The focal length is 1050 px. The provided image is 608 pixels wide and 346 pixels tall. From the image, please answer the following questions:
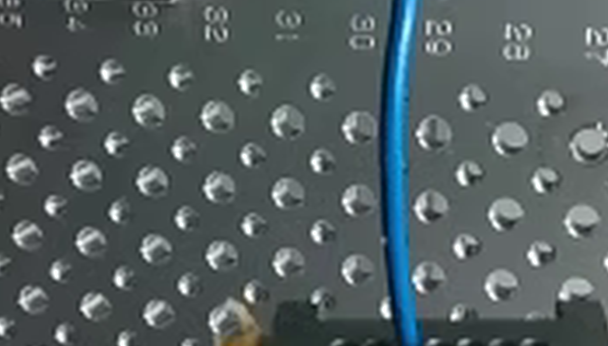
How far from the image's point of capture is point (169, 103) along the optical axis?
29.4cm

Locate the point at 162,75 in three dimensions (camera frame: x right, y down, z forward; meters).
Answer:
(-0.038, -0.026, 0.292)

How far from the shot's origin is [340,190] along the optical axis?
11.18 inches

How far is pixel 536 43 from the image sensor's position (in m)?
0.26

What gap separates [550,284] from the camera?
272 mm

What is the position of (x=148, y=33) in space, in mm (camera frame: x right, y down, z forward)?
(-41, -37, 290)

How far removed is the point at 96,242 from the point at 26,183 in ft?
0.09

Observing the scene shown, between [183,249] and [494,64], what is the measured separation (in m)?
0.10

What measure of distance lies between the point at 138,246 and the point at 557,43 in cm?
13.2

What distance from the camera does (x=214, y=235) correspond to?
299 mm

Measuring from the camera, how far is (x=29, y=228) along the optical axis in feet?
1.05

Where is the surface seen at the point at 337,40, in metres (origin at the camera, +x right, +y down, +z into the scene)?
(0.009, -0.034, 0.274)

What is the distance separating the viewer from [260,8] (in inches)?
10.97

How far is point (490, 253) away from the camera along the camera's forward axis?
0.27 meters

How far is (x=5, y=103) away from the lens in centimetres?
31.0
